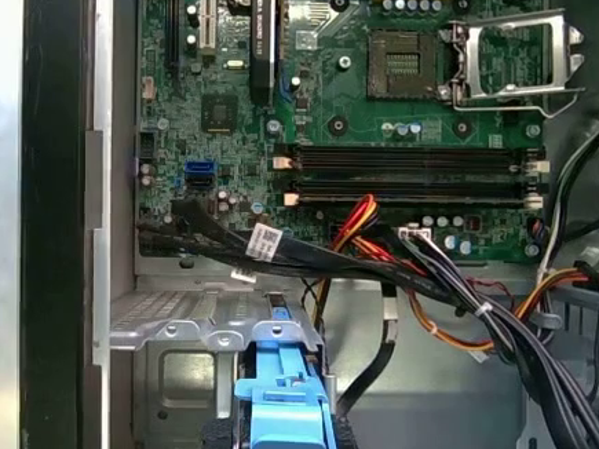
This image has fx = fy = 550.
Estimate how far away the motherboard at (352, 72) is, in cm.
32.2
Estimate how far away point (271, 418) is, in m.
0.125
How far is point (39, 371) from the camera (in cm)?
17.0
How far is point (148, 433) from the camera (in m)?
0.339
